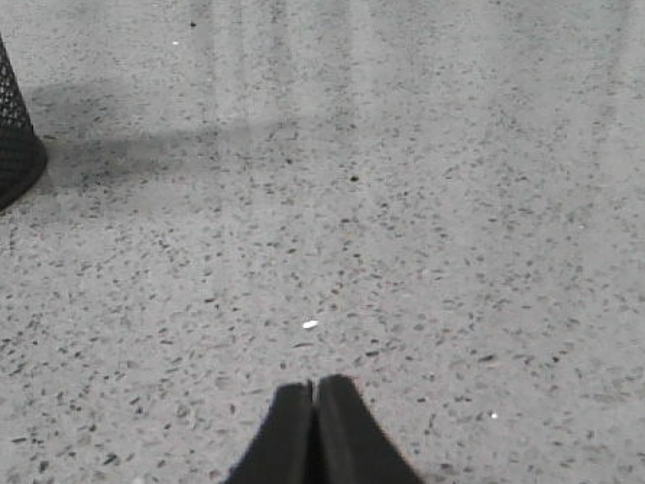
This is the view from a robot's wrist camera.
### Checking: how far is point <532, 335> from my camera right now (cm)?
Somewhere near 18.1 centimetres.

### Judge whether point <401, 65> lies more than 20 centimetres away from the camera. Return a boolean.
true

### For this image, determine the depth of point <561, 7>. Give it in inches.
It's about 14.0 inches away.

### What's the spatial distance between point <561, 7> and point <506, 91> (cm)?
I get 9.9 centimetres.

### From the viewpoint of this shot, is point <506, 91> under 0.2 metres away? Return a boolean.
false

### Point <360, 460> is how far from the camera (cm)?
The camera is 8.7 centimetres from point <360, 460>.

